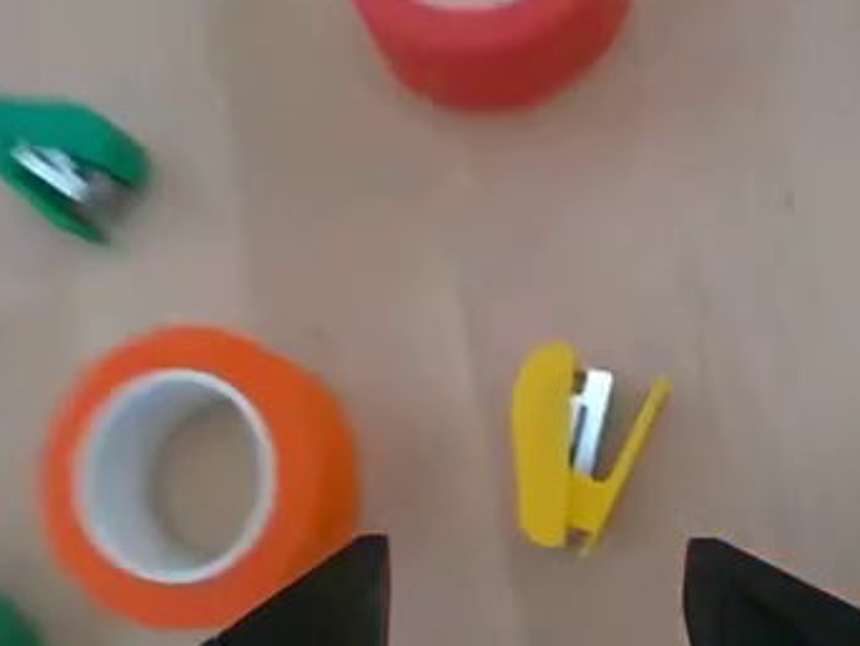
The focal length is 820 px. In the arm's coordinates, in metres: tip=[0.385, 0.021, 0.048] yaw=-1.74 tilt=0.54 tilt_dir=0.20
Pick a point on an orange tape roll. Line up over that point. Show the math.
Orange tape roll: at (199, 473)
Spot straight below the gripper: (582, 565)
Offset right in the image ≈ -0.087 m
Offset up in the image ≈ 0.020 m
Image right, in the arm's axes = (cos(yaw), sin(yaw)) = (cos(-1.74), sin(-1.74)) = (-0.168, -0.986)
Image up, in the arm's axes = (-sin(yaw), cos(yaw)) = (0.986, -0.168)
Move = offset right × image right + offset up × image up = -0.087 × (-0.168, -0.986) + 0.020 × (0.986, -0.168) = (0.034, 0.082) m
Target = tip + move = (0.385, 0.021) + (0.034, 0.082) = (0.419, 0.103) m
Distance to move = √(0.034² + 0.082²) = 0.089 m
Lined up before the move (within 0.02 m)? 0.089 ≥ 0.02, so no
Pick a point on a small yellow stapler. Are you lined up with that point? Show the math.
Small yellow stapler: at (574, 451)
Spot straight below the gripper: (582, 565)
Offset right in the image ≈ -0.001 m
Offset up in the image ≈ 0.021 m
Image right, in the arm's axes = (cos(yaw), sin(yaw)) = (cos(-1.74), sin(-1.74)) = (-0.168, -0.986)
Image up, in the arm's axes = (-sin(yaw), cos(yaw)) = (0.986, -0.168)
Move = offset right × image right + offset up × image up = -0.001 × (-0.168, -0.986) + 0.021 × (0.986, -0.168) = (0.021, -0.003) m
Target = tip + move = (0.385, 0.021) + (0.021, -0.003) = (0.406, 0.018) m
Distance to move = √(0.021² + (-0.003)²) = 0.021 m
Lined up (within 0.02 m)? 0.021 ≥ 0.02, so no
